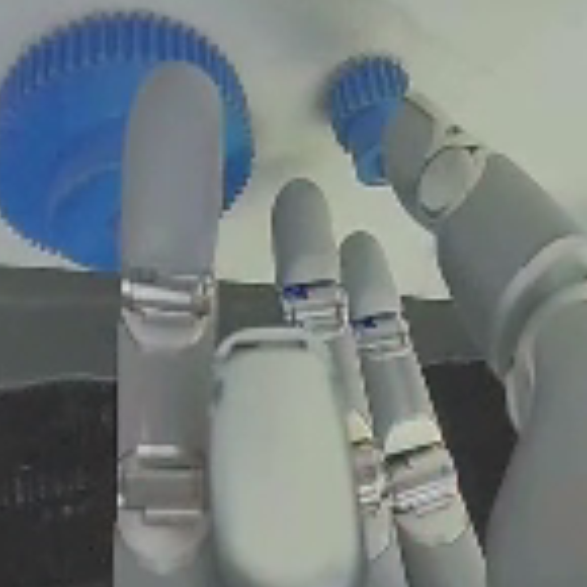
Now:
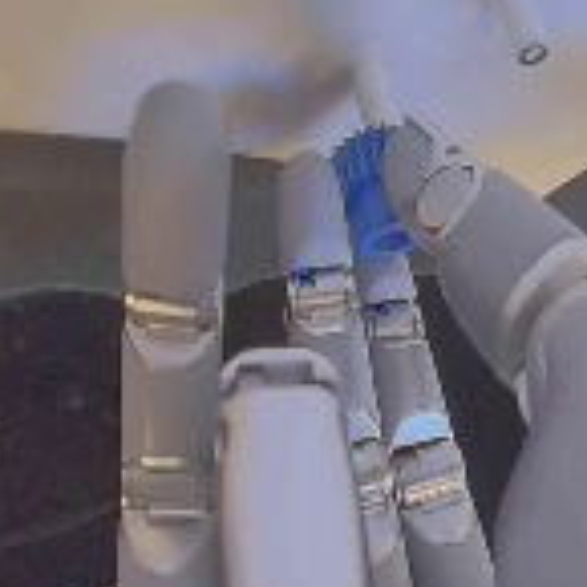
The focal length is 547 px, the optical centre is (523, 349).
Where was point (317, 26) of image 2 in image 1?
[416, 231]
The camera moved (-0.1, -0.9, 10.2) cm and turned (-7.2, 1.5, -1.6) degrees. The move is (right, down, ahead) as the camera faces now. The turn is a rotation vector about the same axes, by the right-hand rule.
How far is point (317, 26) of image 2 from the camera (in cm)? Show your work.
Match in image 1: (416, 231)
Lens distortion: too large to triangulate
Depth by eye ~ 11.3 cm
